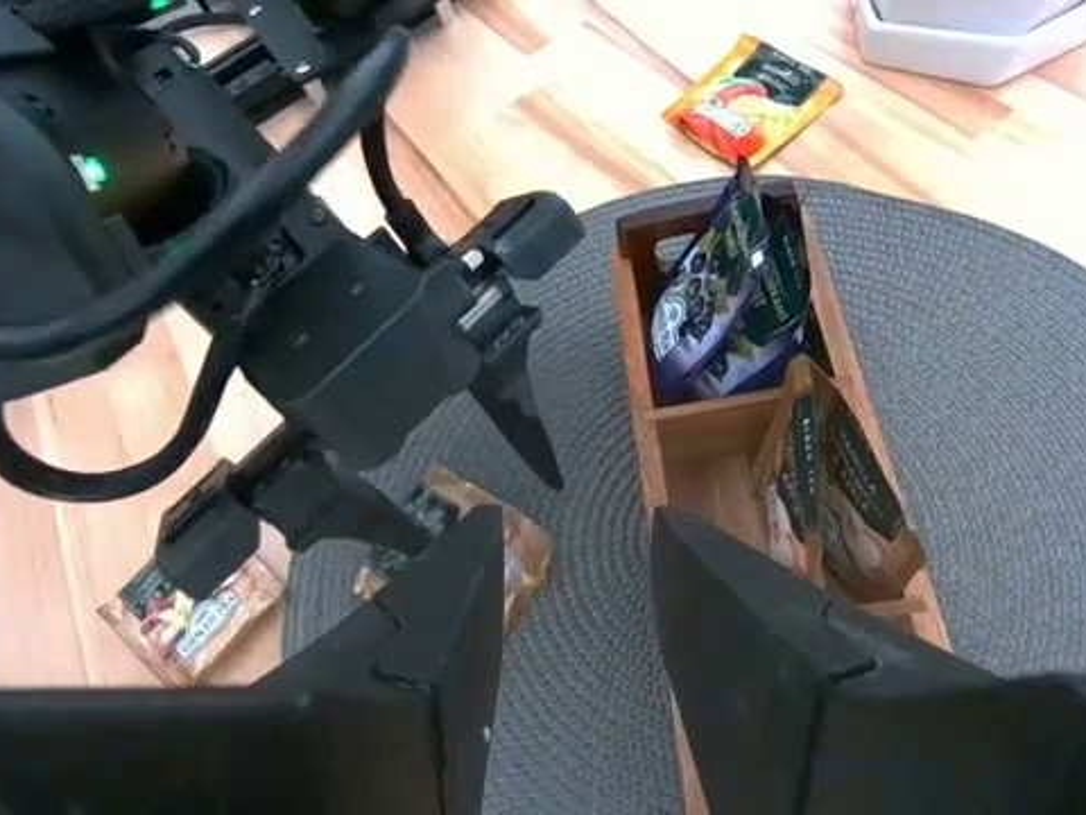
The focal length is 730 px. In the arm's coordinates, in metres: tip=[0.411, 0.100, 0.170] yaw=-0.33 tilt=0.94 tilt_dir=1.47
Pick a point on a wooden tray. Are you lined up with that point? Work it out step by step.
Wooden tray: pixel (697, 438)
Spot straight below the gripper: (698, 719)
Error right in the picture ≈ 0.014 m
Error up in the picture ≈ 0.092 m
Picture right, in the arm's axes = (cos(yaw), sin(yaw)) = (cos(-0.33), sin(-0.33)) = (0.946, -0.324)
Picture up, in the arm's axes = (-sin(yaw), cos(yaw)) = (0.324, 0.946)
Move = error right × picture right + error up × picture up = 0.014 × (0.946, -0.324) + 0.092 × (0.324, 0.946) = (0.043, 0.082) m
New position = tip + move = (0.411, 0.100) + (0.043, 0.082) = (0.454, 0.182) m
Distance to move = √(0.043² + 0.082²) = 0.093 m
Lined up (within 0.02 m)? 0.093 ≥ 0.02, so no
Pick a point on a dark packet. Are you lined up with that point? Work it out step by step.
Dark packet: pixel (713, 279)
Spot straight below the gripper: (698, 719)
Error right in the picture ≈ 0.029 m
Error up in the picture ≈ 0.136 m
Picture right, in the arm's axes = (cos(yaw), sin(yaw)) = (cos(-0.33), sin(-0.33)) = (0.946, -0.324)
Picture up, in the arm's axes = (-sin(yaw), cos(yaw)) = (0.324, 0.946)
Move = error right × picture right + error up × picture up = 0.029 × (0.946, -0.324) + 0.136 × (0.324, 0.946) = (0.071, 0.119) m
New position = tip + move = (0.411, 0.100) + (0.071, 0.119) = (0.482, 0.219) m
Distance to move = √(0.071² + 0.119²) = 0.139 m
Lined up (within 0.02 m)? 0.139 ≥ 0.02, so no
